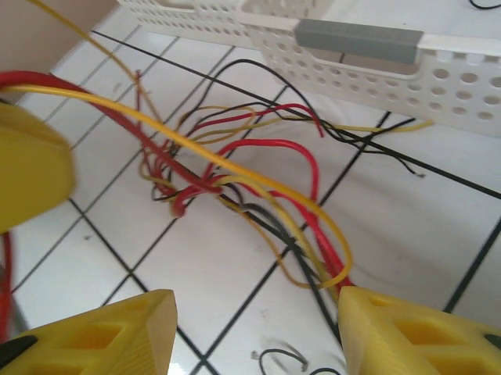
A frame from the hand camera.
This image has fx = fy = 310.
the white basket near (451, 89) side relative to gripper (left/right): Right
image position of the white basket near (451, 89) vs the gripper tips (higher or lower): Higher
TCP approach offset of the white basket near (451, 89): 129 mm
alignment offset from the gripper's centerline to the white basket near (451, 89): Right by 121 mm, then up by 44 mm
